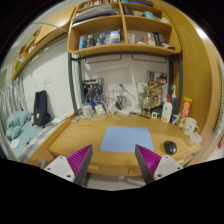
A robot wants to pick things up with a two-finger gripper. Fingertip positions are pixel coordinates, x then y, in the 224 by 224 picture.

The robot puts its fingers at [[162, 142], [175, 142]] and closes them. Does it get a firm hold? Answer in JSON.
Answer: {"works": false, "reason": "slips"}

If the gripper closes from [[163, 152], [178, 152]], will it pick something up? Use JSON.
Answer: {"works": true}

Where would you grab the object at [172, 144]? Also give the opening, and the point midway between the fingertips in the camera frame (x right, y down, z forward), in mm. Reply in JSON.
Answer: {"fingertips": [[163, 150], [177, 150]], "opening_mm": 83, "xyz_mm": [279, 186, 314]}

